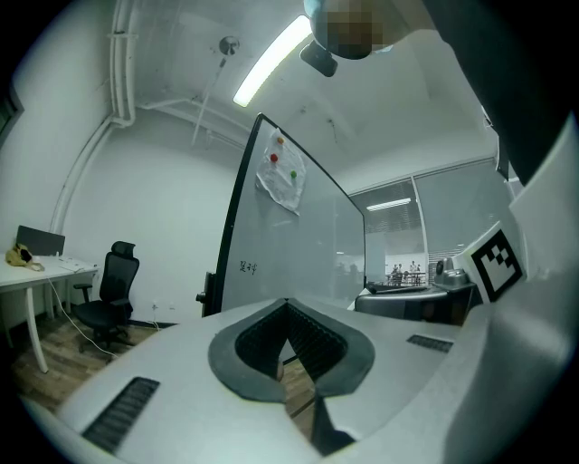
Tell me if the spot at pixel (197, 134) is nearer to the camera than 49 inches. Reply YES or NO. NO
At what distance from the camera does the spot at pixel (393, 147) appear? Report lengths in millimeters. 1617 millimeters
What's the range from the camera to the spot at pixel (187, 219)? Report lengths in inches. 70.4 inches
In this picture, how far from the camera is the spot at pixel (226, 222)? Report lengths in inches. 12.2 inches
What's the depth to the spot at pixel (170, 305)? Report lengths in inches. 57.2 inches
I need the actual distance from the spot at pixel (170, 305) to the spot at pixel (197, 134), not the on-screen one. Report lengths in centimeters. 288.8 centimeters
